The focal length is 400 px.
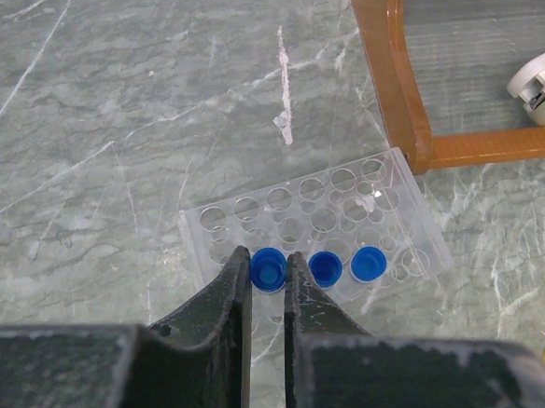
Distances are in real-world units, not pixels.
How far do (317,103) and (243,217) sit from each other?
0.100 meters

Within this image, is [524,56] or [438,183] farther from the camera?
[524,56]

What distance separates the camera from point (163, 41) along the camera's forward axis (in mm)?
309

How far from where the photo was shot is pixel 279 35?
31.1 cm

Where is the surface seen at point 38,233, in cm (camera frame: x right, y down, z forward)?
(-14.4, 1.8, 25.3)

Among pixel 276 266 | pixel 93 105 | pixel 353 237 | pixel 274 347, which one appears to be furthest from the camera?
pixel 93 105

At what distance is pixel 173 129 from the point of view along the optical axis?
0.280 m

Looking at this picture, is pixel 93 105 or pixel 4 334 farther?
pixel 93 105

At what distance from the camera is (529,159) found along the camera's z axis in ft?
0.881

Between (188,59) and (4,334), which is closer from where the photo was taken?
(4,334)

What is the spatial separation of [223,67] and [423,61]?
0.490 ft

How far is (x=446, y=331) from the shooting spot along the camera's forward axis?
0.227 metres

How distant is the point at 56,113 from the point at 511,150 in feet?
0.994

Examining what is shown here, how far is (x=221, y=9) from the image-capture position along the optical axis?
1.053ft

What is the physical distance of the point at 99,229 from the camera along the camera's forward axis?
0.253 meters

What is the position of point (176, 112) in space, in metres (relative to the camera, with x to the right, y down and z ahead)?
(-0.066, -0.064, 0.285)

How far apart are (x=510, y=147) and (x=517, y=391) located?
25.5 centimetres

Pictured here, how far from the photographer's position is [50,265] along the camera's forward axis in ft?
0.804

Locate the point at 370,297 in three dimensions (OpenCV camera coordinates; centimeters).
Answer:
(5.8, 5.5, 23.5)

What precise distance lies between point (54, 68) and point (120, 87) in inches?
2.10

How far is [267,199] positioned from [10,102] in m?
0.195

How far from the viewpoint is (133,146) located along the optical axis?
27.5cm

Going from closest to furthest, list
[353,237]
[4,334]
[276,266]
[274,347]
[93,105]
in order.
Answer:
[4,334]
[276,266]
[274,347]
[353,237]
[93,105]
